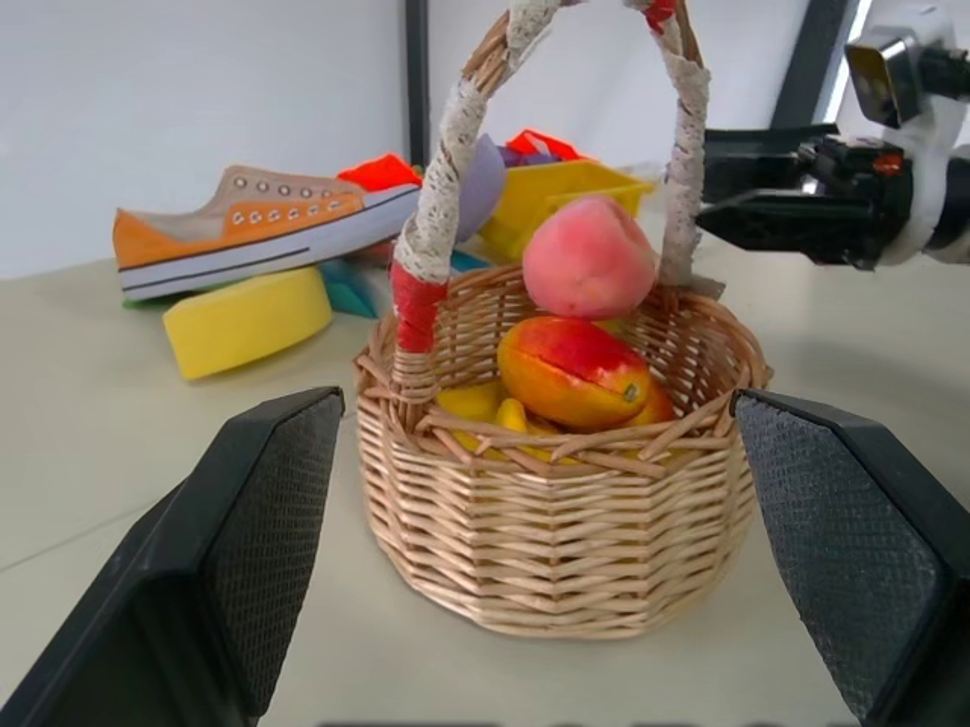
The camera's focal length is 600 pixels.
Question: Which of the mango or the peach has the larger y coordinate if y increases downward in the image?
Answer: The mango.

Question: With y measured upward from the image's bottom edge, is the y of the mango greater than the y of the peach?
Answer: No.

